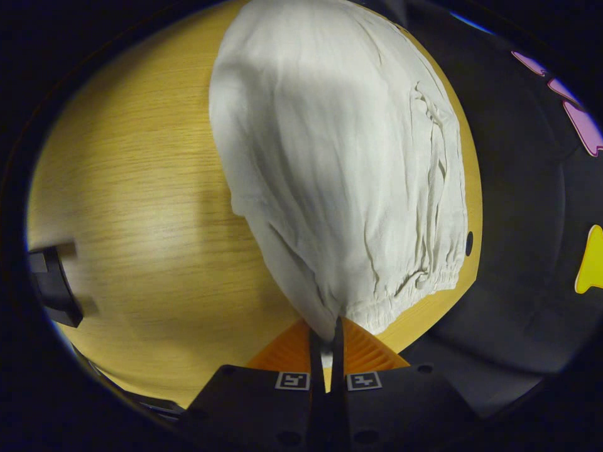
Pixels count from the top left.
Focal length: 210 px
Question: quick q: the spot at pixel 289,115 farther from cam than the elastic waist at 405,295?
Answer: No

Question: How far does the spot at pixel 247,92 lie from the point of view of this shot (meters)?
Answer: 0.093 meters

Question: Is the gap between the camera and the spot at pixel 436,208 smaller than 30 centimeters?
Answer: Yes

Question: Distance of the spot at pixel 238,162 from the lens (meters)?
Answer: 0.101 meters

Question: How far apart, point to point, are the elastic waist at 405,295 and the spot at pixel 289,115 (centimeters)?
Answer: 20.7 centimeters

